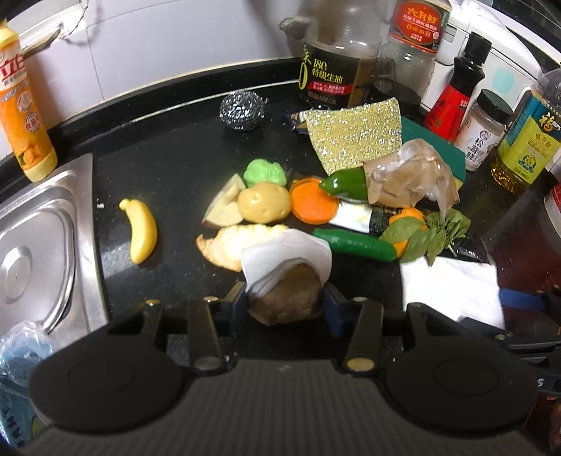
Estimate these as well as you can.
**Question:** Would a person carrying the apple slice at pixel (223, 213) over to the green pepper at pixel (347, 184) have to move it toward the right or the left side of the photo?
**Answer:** right

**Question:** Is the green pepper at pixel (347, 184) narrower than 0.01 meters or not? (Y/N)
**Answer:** N

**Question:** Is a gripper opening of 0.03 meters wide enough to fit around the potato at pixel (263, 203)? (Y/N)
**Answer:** N

